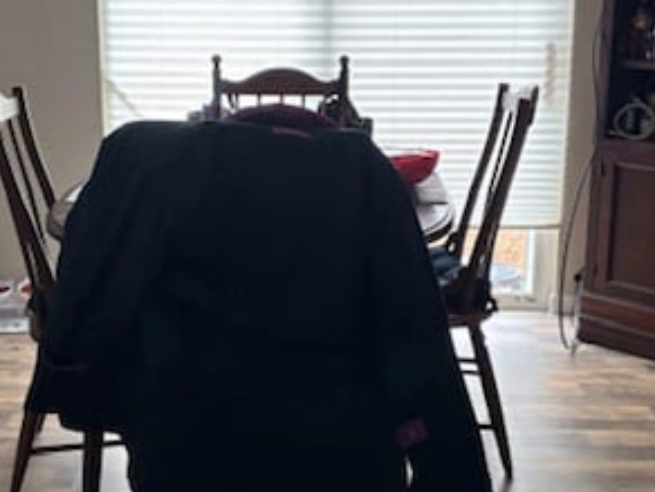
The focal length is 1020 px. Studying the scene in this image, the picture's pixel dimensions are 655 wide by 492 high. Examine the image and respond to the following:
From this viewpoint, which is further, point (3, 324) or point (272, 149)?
point (3, 324)

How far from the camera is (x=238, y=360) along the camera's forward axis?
181 centimetres

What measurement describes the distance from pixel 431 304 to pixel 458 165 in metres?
2.22

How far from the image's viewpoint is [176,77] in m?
3.81

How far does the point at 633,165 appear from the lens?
351cm

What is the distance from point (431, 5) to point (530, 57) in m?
0.42

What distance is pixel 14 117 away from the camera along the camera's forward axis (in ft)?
8.50

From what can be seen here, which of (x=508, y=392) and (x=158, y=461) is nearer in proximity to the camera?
(x=158, y=461)

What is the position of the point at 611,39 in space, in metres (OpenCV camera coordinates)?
(0.97, -0.71, 3.53)

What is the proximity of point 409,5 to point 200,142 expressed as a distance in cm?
224

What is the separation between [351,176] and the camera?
1707 millimetres

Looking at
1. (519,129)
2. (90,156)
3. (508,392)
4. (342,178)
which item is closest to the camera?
(342,178)

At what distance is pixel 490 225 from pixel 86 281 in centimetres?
113

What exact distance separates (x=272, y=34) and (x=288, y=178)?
2185 mm

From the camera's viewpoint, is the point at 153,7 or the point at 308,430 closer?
the point at 308,430

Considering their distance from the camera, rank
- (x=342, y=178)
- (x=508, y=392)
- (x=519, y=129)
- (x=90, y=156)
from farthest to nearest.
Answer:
1. (x=90, y=156)
2. (x=508, y=392)
3. (x=519, y=129)
4. (x=342, y=178)

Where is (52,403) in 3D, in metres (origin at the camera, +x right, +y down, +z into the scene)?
(-0.55, 0.32, 2.03)

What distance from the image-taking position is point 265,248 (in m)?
1.75

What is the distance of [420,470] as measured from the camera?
1.93 m

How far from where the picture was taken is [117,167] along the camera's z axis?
1795mm

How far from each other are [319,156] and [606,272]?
2210mm

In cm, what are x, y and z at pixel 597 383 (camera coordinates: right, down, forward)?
(88, 44, 335)

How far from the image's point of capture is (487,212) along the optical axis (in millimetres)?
2576
